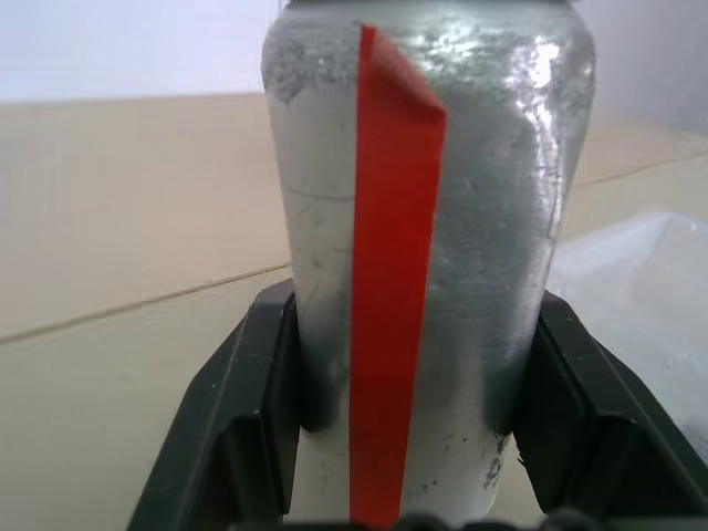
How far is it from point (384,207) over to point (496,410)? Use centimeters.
4.1 centimeters
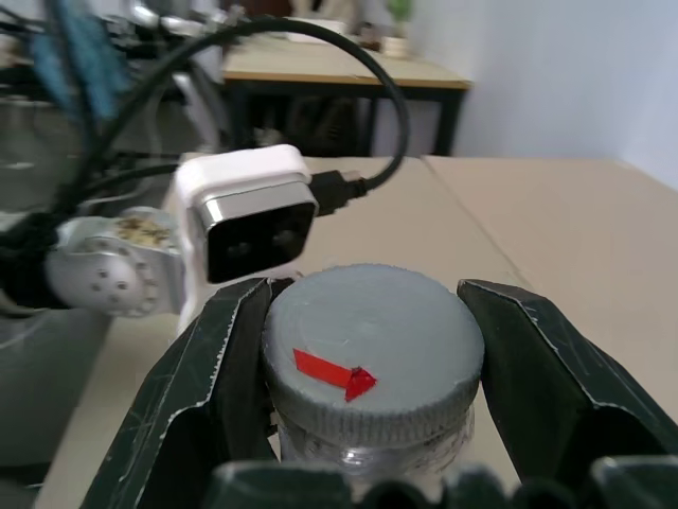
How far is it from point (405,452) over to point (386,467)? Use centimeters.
0.5 centimeters
